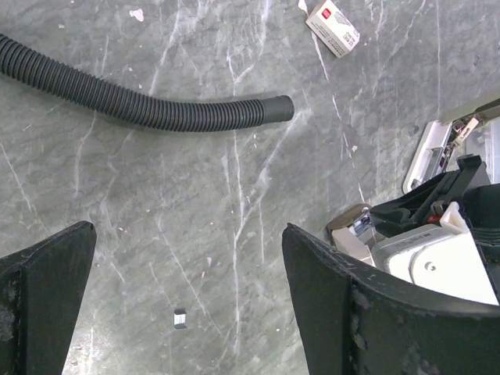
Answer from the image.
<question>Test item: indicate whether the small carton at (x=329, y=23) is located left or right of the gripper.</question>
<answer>right</answer>
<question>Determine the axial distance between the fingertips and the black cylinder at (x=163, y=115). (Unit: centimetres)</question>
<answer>13</answer>
